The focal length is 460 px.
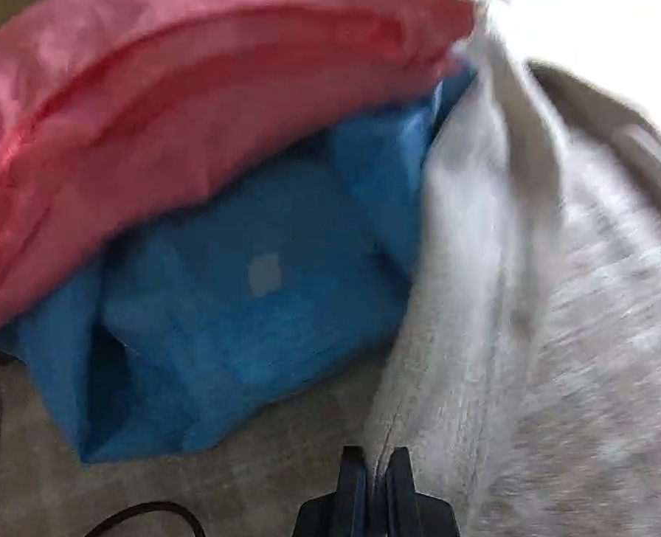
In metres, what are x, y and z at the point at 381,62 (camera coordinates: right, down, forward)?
(0.016, -0.072, 0.145)

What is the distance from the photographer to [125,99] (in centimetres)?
13.6

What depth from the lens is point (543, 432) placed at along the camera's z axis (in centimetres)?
17.1

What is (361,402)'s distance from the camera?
7.71 inches

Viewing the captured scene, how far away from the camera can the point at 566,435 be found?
0.168 m

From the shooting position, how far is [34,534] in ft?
0.550

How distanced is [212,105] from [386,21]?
0.217 ft

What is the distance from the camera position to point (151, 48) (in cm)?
14.1

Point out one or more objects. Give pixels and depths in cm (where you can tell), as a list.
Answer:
- beige knit sweater (643,299): 19.7 cm
- blue garment (237,321)
- folded pink garment (164,99)

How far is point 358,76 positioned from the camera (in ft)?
0.474

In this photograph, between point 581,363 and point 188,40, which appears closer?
point 188,40

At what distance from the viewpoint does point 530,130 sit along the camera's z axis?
22.9 centimetres

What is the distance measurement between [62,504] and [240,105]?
203 millimetres

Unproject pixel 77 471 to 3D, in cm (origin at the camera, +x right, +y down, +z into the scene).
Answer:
(-13.2, 9.5, 18.6)

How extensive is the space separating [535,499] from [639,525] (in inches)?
2.12

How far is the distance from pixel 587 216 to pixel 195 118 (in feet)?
0.667
